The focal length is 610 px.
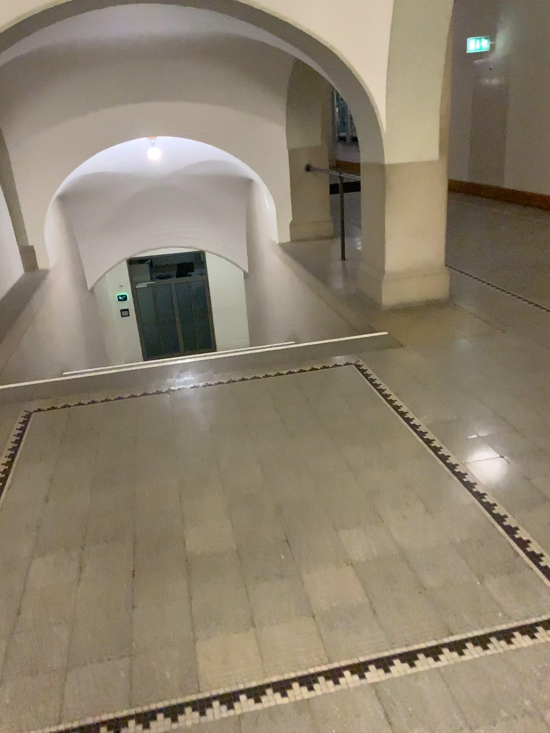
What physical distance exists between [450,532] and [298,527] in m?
0.59

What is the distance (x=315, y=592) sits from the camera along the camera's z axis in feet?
6.91

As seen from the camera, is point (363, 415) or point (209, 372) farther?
point (209, 372)

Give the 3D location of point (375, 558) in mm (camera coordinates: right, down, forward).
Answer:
(376, 740, 2248)

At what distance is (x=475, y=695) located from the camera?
1697 mm

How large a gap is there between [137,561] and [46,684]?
0.56 m

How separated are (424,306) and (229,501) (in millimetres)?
2918

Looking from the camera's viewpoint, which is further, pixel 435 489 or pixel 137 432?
pixel 137 432

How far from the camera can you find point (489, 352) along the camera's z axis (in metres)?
3.99

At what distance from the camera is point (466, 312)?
15.7 ft

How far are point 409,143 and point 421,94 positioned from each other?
349 mm

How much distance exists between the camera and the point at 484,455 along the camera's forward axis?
2830 millimetres

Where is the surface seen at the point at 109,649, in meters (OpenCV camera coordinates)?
(-0.53, 0.93, 1.95)

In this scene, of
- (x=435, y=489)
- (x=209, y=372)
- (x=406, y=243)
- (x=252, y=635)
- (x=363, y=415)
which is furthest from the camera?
(x=406, y=243)

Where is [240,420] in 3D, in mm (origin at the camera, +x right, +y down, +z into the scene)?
(-185, 349, 3391)

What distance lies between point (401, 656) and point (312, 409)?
1726 millimetres

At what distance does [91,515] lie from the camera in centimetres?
263

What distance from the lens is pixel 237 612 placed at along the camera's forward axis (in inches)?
80.7

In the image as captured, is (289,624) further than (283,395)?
No

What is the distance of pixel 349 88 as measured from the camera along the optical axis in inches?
182

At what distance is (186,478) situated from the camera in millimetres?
2865

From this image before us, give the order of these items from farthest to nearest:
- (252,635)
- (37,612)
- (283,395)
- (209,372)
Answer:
1. (209,372)
2. (283,395)
3. (37,612)
4. (252,635)

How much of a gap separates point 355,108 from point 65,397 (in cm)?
307
